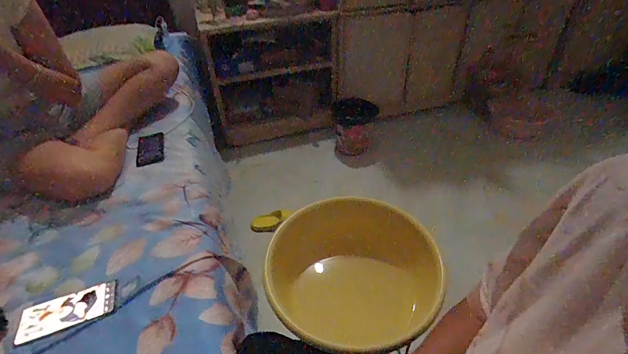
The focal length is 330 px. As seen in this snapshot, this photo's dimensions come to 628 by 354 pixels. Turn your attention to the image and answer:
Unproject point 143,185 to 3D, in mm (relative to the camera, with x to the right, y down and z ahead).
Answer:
(-462, 22, 909)

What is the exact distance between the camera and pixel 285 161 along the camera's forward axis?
151.4 cm

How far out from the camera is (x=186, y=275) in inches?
26.57

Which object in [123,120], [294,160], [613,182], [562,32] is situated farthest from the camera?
[294,160]

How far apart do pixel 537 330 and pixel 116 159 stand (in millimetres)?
1060

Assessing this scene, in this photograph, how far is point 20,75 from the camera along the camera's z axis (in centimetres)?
89.4

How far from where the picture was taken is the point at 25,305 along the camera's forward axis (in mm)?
643

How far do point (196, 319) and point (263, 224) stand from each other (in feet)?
2.933

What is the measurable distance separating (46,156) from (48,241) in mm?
281

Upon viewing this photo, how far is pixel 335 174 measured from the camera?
5.202 ft

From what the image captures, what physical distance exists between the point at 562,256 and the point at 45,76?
118.9 cm

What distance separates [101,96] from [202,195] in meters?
0.522

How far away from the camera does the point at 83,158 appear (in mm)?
944

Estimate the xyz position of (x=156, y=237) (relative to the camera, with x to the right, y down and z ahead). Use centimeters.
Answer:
(-35.7, 13.6, 75.9)

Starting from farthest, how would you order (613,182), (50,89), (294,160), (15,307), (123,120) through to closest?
(294,160), (123,120), (50,89), (15,307), (613,182)

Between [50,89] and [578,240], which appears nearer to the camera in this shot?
[578,240]

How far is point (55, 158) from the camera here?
0.936 m

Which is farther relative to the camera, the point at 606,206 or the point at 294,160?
the point at 294,160

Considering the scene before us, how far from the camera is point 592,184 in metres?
0.236

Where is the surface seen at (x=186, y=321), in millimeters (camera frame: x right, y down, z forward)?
(-230, 261, 606)

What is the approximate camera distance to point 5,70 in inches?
34.45

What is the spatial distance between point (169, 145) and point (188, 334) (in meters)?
0.650

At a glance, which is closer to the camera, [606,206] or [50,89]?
[606,206]
